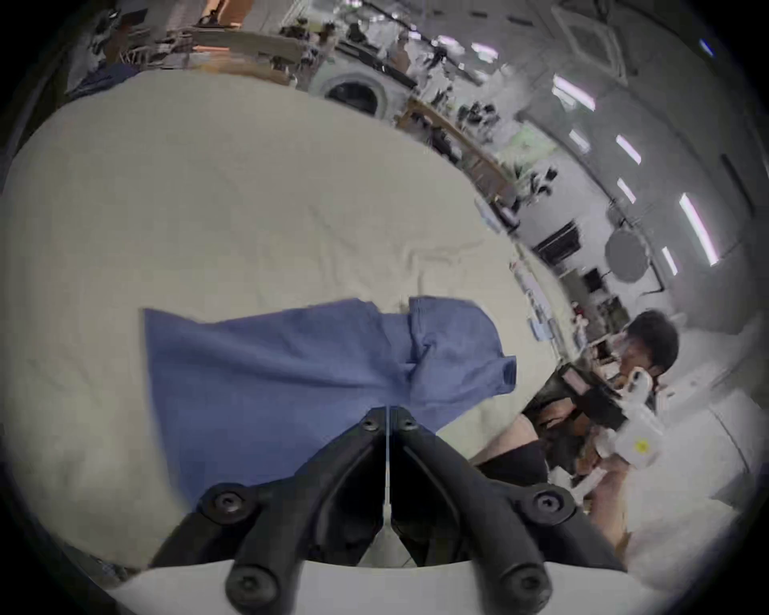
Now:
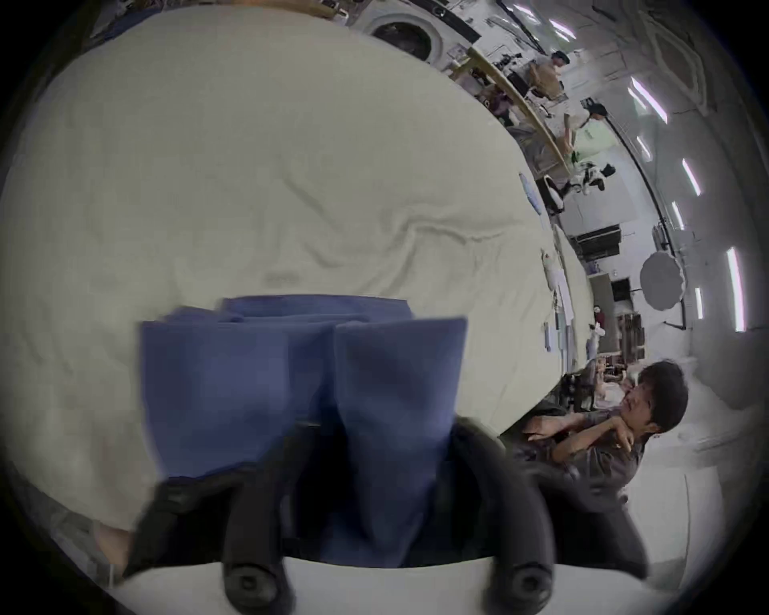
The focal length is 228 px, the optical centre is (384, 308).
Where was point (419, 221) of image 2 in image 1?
[420, 252]
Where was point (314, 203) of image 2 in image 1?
[357, 245]
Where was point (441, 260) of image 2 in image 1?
[440, 278]
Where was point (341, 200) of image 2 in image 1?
[372, 243]
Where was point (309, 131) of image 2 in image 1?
[333, 192]
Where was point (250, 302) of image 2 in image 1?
[340, 310]
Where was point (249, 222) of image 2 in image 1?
[323, 258]
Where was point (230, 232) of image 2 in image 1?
[314, 264]
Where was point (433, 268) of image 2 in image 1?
[437, 284]
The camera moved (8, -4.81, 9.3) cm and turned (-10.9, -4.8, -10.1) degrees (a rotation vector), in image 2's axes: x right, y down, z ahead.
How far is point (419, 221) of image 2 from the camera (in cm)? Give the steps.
Match in image 1: (420, 252)
Lens distortion: small
Corrected for the turn = (420, 252) rotated by (10.9, 4.8, 10.1) degrees = (457, 212)
Shift in x = 457 - 419 = 38 px
Pixels from centre = 457 - 384 = 73 px
Depth = (focal length × move right - pixels from centre × move ahead) / shift = (228 × 8 - 73 × 9.3) / 38 = (1824 - 678.9) / 38 = 1145.1 / 38 = 30.1 cm
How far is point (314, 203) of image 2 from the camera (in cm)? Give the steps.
Match in image 1: (357, 245)
Lens distortion: too large to triangulate
Estimated depth ≈ 21.0 cm
